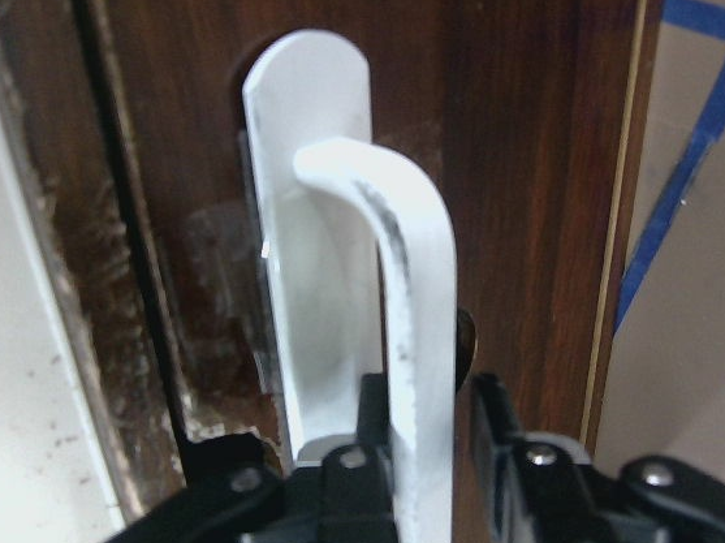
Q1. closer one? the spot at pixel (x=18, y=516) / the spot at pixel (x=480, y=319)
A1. The spot at pixel (x=18, y=516) is closer.

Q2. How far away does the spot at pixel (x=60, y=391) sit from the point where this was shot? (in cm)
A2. 11.8 cm or so.

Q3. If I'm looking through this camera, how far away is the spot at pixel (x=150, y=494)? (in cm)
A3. Somewhere near 13.0 cm.

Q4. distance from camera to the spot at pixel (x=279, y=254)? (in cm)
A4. Roughly 12.2 cm.

